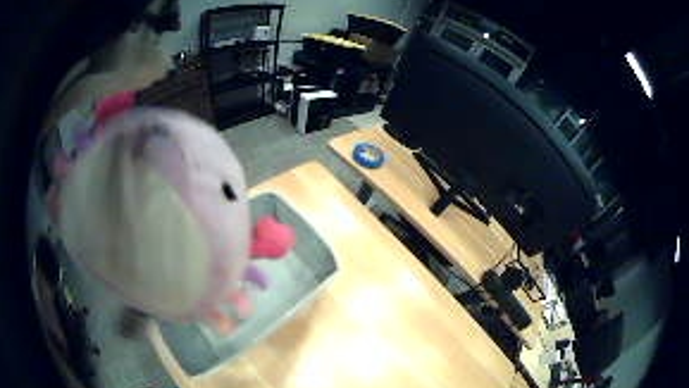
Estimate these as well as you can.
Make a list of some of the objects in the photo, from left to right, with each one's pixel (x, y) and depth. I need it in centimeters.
black metal shelf: [227, 117], 172.8 cm
black metal shelf: [237, 82], 143.0 cm
gray plastic bin: [308, 267], 43.3 cm
blue round object: [370, 155], 64.8 cm

